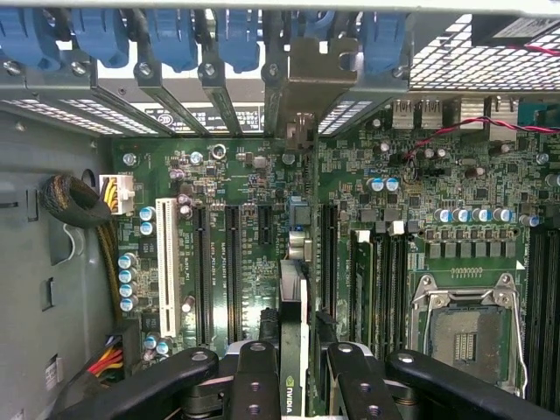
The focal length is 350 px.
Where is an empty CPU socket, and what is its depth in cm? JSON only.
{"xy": [464, 337], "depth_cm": 23.3}
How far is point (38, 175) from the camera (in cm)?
15.5
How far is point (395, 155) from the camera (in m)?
0.222
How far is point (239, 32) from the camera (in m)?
0.094
